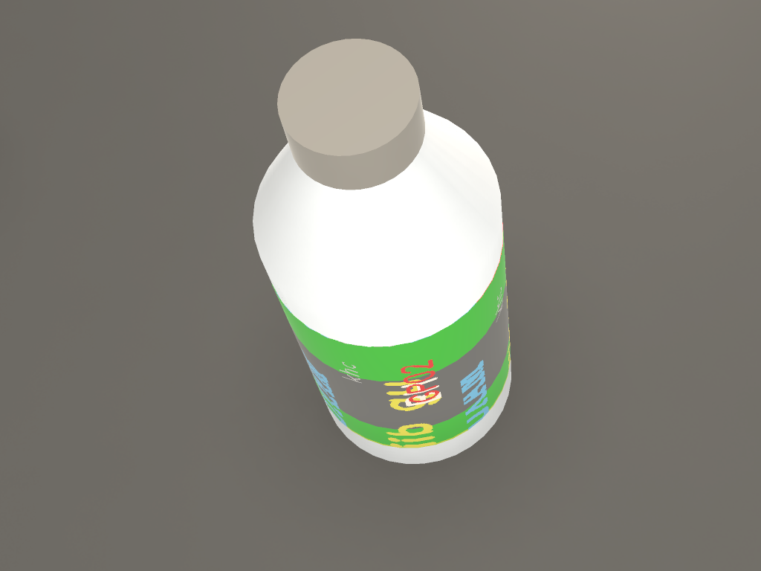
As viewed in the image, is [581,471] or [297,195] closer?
[297,195]

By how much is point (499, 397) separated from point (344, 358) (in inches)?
2.95

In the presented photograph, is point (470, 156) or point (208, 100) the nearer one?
point (470, 156)

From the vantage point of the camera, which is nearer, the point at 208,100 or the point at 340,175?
the point at 340,175

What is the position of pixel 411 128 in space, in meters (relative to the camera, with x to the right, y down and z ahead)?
(0.006, -0.032, 0.238)

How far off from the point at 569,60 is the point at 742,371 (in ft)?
0.434

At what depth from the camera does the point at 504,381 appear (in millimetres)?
349

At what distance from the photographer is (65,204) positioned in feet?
1.375

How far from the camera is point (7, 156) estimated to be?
432 millimetres

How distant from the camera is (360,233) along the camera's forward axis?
255mm

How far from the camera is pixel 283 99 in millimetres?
243

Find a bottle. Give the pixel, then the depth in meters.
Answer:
(387, 255), 0.258 meters

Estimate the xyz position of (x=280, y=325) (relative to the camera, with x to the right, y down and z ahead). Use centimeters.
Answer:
(-3.3, 1.3, 38.6)

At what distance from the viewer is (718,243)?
0.380 metres

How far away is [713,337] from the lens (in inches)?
14.36

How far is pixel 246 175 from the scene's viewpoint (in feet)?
1.362

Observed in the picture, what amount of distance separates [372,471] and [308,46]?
0.559 feet
